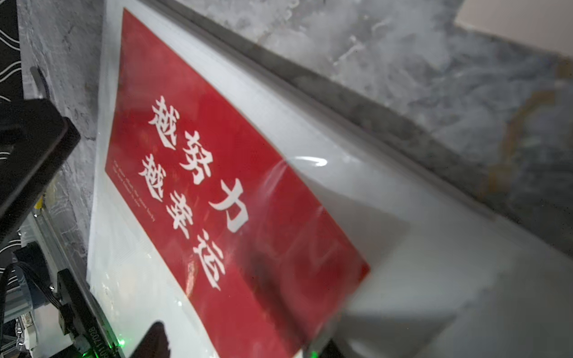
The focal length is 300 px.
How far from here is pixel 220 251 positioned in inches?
4.61

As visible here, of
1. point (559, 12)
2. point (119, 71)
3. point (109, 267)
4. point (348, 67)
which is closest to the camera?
point (559, 12)

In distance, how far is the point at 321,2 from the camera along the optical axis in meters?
0.085

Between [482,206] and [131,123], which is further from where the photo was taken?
[131,123]

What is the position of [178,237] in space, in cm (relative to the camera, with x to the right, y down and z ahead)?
(-5.1, 2.5, 13.6)

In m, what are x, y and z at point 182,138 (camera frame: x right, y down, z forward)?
(-0.044, -0.016, 0.121)

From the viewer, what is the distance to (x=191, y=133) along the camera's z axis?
11.6 centimetres

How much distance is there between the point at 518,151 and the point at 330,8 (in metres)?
0.054

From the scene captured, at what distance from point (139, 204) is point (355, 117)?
12.3cm

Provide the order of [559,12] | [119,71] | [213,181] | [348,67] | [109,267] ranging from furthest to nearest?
[109,267], [119,71], [213,181], [348,67], [559,12]

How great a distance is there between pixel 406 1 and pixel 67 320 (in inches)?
14.55

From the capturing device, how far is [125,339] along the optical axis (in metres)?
0.220

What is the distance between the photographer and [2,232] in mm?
143

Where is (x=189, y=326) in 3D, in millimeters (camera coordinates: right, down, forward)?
(-48, 68, 145)

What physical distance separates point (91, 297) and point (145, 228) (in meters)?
0.187

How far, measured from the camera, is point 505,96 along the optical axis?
69 mm

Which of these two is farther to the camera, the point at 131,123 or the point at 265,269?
the point at 131,123

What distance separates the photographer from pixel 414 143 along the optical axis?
0.265 feet

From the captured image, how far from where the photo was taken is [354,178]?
0.276 ft

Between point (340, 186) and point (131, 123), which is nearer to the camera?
point (340, 186)

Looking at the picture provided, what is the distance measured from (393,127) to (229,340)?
9.9 centimetres

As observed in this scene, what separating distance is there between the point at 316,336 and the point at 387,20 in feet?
0.271

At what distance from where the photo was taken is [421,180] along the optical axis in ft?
0.255
